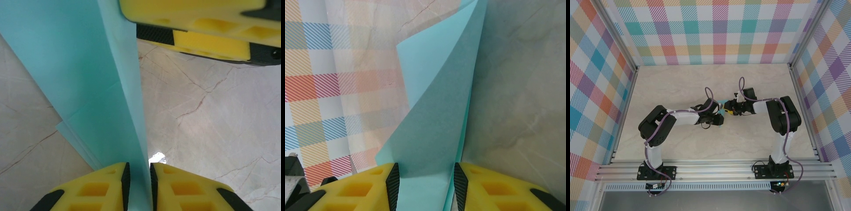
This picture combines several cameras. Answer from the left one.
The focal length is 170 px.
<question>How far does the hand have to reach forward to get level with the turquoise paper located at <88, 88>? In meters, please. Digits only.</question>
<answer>0.013</answer>
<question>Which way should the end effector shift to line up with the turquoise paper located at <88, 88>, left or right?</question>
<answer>left</answer>
